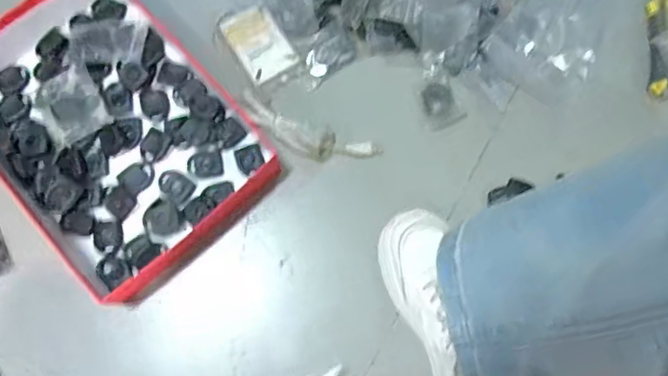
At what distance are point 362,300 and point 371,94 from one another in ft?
0.783

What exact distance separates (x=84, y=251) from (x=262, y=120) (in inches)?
9.43

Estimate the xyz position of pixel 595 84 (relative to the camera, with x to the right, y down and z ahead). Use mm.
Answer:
(310, -122, 655)

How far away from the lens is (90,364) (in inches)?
23.24

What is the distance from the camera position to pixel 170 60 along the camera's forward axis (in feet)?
2.111

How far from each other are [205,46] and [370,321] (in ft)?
1.206

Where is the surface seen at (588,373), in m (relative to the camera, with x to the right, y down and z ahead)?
(0.157, 0.114, 0.340)

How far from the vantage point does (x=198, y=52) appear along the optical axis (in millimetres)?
642

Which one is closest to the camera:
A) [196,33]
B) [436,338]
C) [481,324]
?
[481,324]

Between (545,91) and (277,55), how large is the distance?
1.052 feet

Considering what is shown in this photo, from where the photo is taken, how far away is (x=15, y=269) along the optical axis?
596 mm

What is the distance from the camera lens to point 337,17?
656mm

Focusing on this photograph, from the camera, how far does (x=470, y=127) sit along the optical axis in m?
0.648

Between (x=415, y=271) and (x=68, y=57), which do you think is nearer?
(x=415, y=271)

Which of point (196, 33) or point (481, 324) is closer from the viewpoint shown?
point (481, 324)

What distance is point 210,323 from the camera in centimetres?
60.3

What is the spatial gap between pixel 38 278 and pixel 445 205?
45.5 cm

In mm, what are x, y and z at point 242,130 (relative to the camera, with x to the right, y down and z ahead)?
(-105, -65, 632)

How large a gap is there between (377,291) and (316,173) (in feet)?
0.486

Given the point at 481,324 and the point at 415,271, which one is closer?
the point at 481,324

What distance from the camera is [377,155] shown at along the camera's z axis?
0.637 metres

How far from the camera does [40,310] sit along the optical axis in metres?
0.591

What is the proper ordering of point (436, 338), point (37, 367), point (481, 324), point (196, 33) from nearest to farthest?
point (481, 324) < point (436, 338) < point (37, 367) < point (196, 33)
